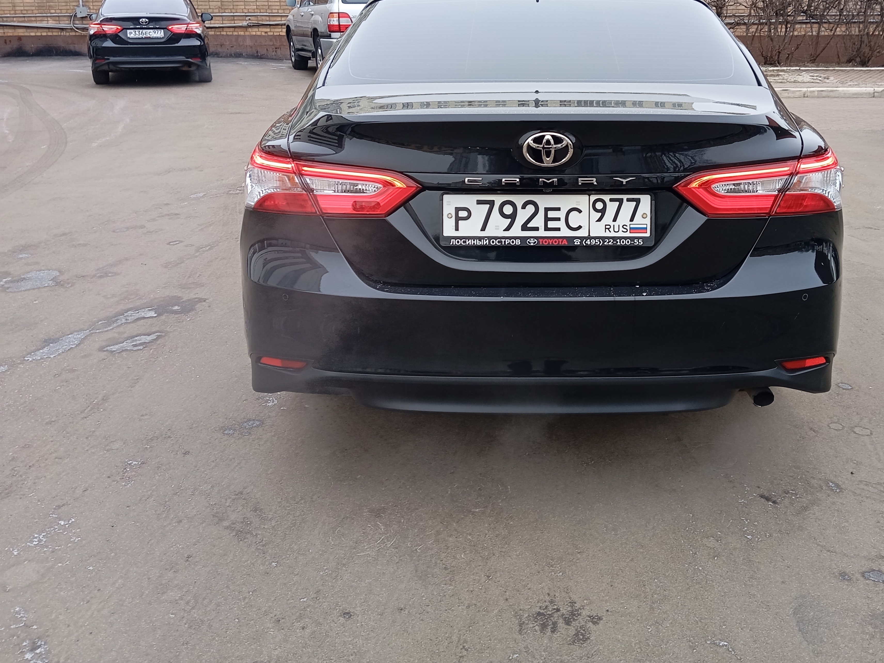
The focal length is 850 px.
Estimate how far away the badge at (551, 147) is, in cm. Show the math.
Endpoints: (521, 149), (574, 149)
Actual size ≈ 12.7 cm
Size in the image = 574 - 521 = 53 px
Depth = focal length · actual size / size in the image = 850 · 12.7 / 53 = 203.7 cm
